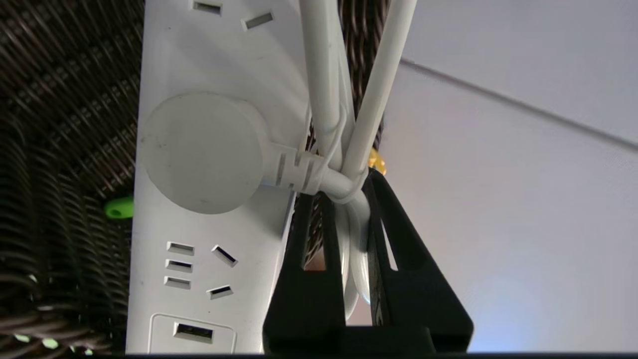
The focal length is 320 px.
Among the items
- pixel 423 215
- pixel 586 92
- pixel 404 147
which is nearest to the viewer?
pixel 586 92

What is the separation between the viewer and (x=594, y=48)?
126 mm

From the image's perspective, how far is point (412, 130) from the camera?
212 millimetres

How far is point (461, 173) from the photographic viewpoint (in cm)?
21.1

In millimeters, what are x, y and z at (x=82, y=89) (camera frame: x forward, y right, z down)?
(151, -112, -44)

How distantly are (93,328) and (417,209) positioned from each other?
22.5cm

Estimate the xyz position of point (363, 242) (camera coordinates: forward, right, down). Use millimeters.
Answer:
(146, 20, 28)

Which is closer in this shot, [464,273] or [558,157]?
[558,157]

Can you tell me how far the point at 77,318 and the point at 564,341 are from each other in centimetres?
33.2

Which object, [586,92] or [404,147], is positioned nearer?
[586,92]

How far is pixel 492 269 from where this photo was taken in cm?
25.7

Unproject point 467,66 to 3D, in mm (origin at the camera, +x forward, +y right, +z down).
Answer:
(162, 76, -58)

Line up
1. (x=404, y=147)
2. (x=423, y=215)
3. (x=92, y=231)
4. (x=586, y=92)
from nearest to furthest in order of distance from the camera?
(x=586, y=92), (x=92, y=231), (x=404, y=147), (x=423, y=215)

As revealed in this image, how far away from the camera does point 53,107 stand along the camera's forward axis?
0.479 feet

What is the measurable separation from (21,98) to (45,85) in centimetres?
1.0

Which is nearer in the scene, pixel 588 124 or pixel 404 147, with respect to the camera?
pixel 588 124

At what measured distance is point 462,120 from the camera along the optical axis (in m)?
0.184

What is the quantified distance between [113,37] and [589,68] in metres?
0.212

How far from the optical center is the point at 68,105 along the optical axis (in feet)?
0.492

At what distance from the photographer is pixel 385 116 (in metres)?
0.220

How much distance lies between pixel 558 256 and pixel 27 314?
0.264 meters

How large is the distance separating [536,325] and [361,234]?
0.229m

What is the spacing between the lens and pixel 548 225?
0.195 metres
